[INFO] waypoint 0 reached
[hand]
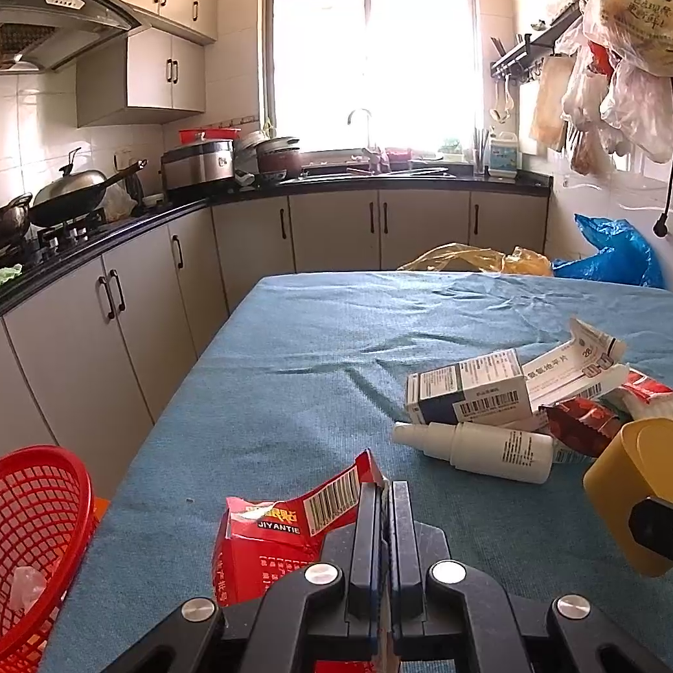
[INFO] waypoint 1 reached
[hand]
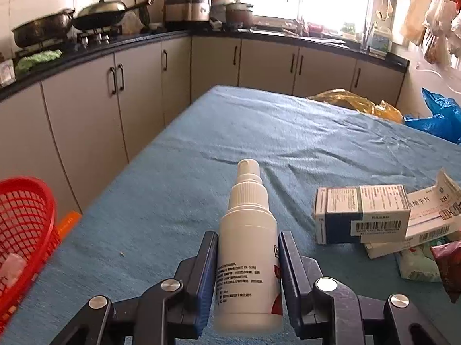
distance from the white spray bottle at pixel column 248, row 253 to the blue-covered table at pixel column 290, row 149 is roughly 23.1 cm
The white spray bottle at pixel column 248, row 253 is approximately 2.6 cm in width.
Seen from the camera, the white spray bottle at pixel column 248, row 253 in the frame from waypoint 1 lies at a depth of 10.0 cm.
